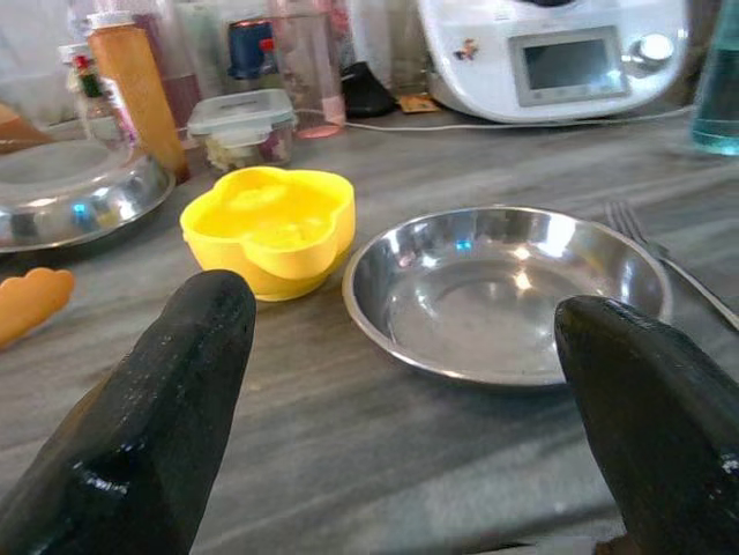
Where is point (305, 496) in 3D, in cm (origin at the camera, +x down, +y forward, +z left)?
(8.6, 18.0, 2.7)

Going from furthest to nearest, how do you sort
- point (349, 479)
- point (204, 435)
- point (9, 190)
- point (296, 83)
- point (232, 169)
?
point (296, 83), point (232, 169), point (9, 190), point (349, 479), point (204, 435)

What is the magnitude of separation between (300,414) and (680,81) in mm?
580

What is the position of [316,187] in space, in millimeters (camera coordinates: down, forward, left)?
(-58, 313, 39)

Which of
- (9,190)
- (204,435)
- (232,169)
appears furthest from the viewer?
(232,169)

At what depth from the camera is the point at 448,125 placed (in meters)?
0.58

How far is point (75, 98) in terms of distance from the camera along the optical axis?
556mm

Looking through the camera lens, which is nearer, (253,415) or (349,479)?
(349,479)

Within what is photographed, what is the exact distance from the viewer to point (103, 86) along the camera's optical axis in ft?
1.47

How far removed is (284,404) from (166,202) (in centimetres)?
32.0

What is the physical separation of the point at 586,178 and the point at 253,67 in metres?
0.47

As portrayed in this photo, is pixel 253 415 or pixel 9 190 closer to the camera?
pixel 253 415

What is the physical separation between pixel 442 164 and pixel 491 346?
0.27 metres

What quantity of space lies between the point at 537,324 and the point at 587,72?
0.39m

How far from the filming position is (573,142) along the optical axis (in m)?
0.48

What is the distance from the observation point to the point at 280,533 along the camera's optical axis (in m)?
0.17

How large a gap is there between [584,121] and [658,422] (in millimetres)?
534

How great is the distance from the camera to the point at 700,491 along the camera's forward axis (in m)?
0.06

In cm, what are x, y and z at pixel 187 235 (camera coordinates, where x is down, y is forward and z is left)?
(-2.3, 26.5, 10.7)

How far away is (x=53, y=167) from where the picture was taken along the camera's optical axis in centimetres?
39.9

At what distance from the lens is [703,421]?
0.06 metres

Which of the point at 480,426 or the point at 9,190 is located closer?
the point at 480,426

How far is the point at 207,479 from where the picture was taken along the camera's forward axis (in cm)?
7.5
